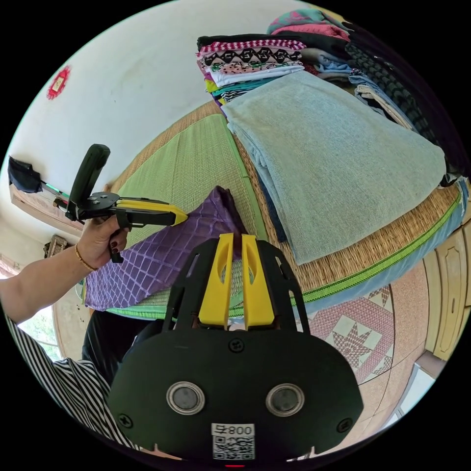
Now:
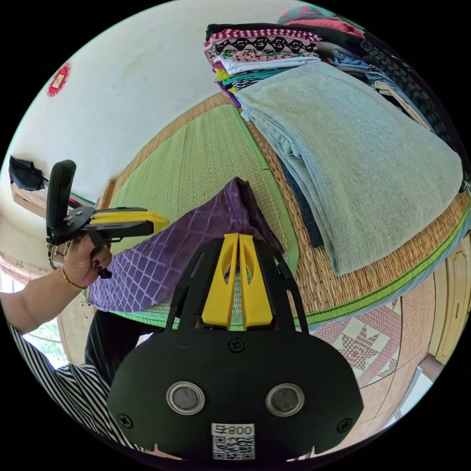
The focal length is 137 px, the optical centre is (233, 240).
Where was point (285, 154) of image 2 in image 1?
[257, 164]
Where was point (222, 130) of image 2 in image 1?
[211, 140]
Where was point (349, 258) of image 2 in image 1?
[303, 249]
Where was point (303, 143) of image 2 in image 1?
[267, 156]
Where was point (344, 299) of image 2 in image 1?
[308, 287]
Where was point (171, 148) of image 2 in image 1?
[166, 155]
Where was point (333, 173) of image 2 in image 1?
[292, 179]
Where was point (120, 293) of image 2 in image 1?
[118, 290]
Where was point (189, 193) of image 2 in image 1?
[180, 198]
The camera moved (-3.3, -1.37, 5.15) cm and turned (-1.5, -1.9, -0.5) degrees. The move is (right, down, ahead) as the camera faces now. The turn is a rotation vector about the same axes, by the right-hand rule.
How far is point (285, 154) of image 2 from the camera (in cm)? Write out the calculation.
In image 1: (257, 164)
Lens distortion: too large to triangulate
Depth by eye: about 20.7 cm
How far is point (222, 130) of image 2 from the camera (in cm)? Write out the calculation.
In image 1: (211, 140)
Lens distortion: too large to triangulate
Depth by eye: about 45.7 cm
